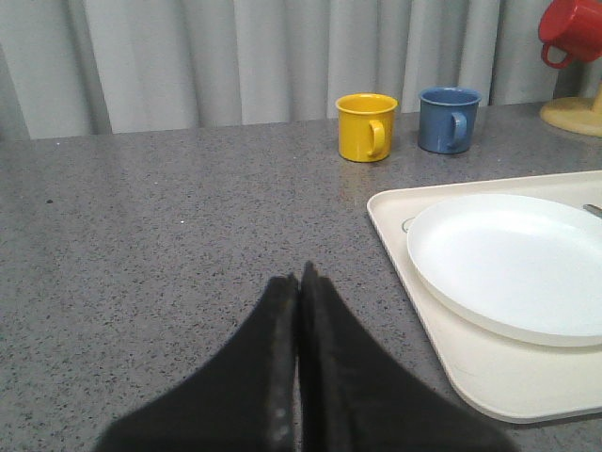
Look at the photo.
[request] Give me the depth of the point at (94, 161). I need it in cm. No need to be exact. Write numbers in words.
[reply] sixty-three centimetres
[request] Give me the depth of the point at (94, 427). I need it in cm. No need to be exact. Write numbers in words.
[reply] twenty-eight centimetres
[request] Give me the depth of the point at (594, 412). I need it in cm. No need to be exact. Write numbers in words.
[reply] twenty-seven centimetres
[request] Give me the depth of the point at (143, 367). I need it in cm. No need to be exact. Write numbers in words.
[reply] thirty-one centimetres
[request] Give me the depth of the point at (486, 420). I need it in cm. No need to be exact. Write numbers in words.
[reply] twenty-seven centimetres
